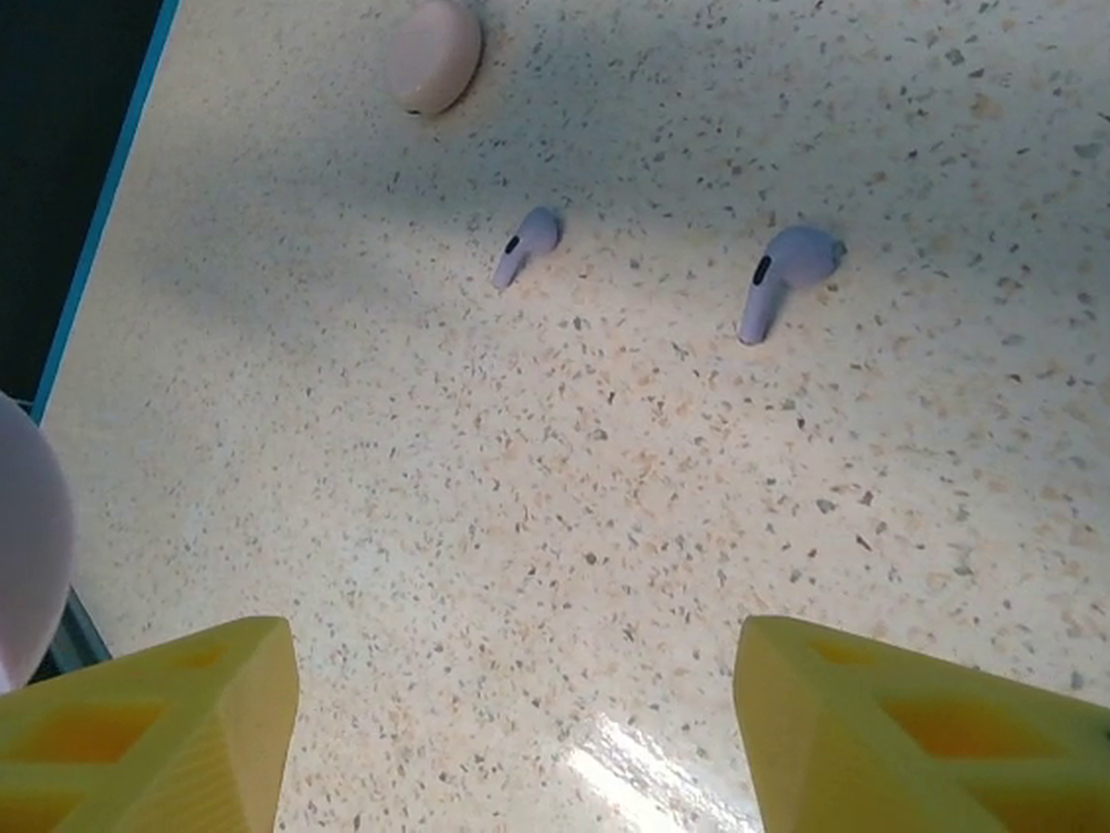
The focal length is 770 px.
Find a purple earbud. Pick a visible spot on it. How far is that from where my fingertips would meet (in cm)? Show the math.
Where the fingertips would meet: pixel (514, 654), depth ≈ 9.3 cm
Purple earbud: pixel (803, 253), depth ≈ 19.1 cm
Ahead = object depth − fingertip depth = 19.1 − 9.3 = 9.8 cm
Right of the fingertips ≈ 7.4 cm
Down from the fingertips ≈ -6.3 cm
Total distance = √(ahead² + right² + down²) = √(9.8² + 7.4² + (-6.3)²) = 13.8 cm
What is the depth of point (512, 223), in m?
0.283
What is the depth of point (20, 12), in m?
0.621
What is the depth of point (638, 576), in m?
0.215
